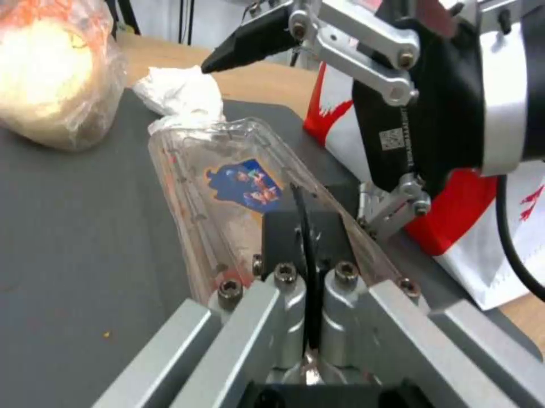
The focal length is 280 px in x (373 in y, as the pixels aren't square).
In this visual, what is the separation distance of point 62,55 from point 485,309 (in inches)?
14.27

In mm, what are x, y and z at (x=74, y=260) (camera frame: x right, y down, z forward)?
(-109, 25, 152)

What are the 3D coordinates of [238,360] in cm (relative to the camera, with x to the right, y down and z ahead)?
(-0.8, 2.8, 6.6)

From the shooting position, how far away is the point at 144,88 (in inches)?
10.12

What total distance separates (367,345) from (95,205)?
18.2cm

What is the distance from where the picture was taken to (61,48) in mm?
208

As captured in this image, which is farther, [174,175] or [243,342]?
[174,175]

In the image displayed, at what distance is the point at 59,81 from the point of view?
0.663 ft

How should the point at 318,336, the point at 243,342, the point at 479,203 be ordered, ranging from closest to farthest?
1. the point at 243,342
2. the point at 318,336
3. the point at 479,203

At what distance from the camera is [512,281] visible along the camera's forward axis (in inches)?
8.29

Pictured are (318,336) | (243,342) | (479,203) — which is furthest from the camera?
(479,203)

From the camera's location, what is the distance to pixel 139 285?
0.15 m

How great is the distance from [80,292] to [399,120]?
0.17m

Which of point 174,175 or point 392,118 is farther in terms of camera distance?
point 174,175

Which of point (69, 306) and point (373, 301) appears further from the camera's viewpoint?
point (69, 306)

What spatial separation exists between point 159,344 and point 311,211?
78 millimetres

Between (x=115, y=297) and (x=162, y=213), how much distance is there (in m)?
0.07

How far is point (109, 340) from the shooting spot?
0.13 m

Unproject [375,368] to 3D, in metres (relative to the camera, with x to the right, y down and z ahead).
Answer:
(0.032, 0.038, 0.082)

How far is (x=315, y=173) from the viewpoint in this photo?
1.035 feet

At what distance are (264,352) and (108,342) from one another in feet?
0.29

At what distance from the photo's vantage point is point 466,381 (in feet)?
0.19

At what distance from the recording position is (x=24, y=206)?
17.0 centimetres
